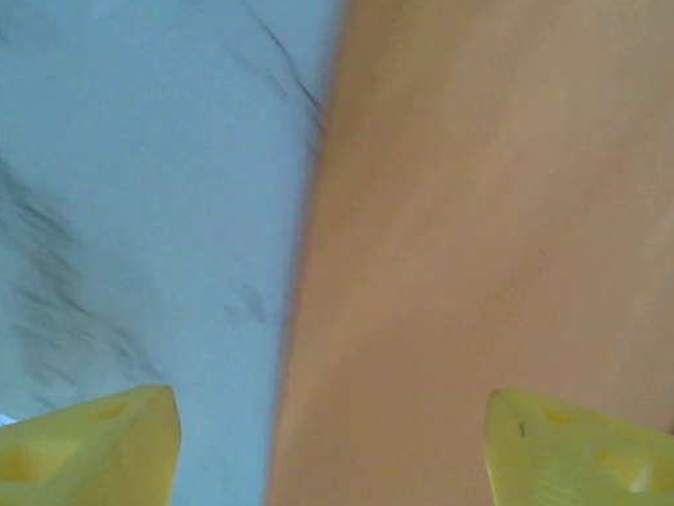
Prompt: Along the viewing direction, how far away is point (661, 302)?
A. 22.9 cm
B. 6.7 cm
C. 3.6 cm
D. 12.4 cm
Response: A.

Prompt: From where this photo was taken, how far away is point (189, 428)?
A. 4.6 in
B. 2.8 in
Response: A.

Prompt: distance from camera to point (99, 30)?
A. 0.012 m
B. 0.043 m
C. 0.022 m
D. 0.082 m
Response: D.

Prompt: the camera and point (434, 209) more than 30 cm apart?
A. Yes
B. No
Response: B.

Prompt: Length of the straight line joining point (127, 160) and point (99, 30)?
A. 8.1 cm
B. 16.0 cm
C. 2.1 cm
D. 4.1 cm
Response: C.

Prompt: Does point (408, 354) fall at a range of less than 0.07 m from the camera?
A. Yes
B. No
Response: B.

